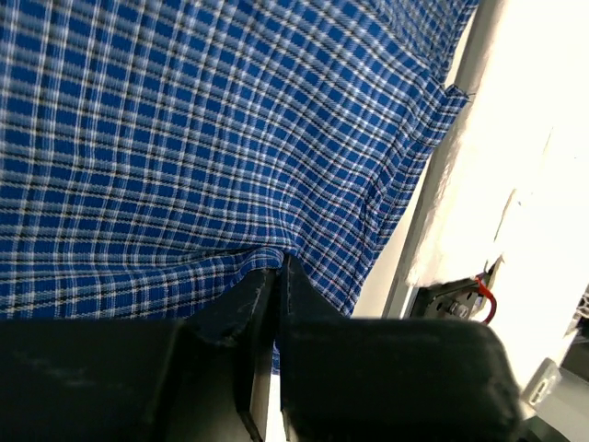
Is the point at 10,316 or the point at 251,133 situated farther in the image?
the point at 251,133

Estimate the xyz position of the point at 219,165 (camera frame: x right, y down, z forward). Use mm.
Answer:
(-26, -21, 128)

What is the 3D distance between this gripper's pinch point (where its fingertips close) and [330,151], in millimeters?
52

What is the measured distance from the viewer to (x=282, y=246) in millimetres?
149

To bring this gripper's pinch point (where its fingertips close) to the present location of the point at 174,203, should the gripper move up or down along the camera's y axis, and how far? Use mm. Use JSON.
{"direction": "up", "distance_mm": 24}

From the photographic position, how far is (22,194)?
0.098 m

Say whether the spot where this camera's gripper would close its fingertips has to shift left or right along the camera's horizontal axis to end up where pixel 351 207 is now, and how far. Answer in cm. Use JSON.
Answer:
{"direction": "right", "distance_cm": 3.2}

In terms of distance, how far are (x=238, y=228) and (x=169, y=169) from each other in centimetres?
3.4

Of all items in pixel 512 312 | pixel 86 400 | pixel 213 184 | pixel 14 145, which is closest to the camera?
pixel 86 400

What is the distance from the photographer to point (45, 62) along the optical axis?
0.091m

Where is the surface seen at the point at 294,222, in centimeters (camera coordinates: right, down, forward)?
(0.0, -0.1, 15.7)

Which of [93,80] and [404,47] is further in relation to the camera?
[404,47]

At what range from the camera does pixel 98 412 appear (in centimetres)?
2.9

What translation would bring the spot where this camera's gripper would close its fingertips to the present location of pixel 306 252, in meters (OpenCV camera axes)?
(0.012, -0.004, 0.015)

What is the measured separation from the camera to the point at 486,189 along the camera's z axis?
0.772 feet

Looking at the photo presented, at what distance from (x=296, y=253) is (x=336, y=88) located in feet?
0.230

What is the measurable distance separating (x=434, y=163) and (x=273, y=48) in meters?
0.118

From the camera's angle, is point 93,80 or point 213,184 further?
point 213,184

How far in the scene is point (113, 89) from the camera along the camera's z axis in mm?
102

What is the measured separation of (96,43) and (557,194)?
0.394m

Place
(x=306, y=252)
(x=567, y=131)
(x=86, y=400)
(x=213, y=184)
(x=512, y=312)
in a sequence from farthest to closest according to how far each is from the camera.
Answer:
(x=512, y=312)
(x=567, y=131)
(x=306, y=252)
(x=213, y=184)
(x=86, y=400)

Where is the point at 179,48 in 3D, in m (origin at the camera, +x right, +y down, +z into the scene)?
(-0.034, -0.052, 0.107)

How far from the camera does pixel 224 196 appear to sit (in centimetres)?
13.2

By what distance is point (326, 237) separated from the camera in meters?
0.164

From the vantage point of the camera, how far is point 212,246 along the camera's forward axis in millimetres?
136

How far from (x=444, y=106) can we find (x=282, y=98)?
0.259 ft

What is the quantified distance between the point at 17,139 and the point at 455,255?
0.238 m
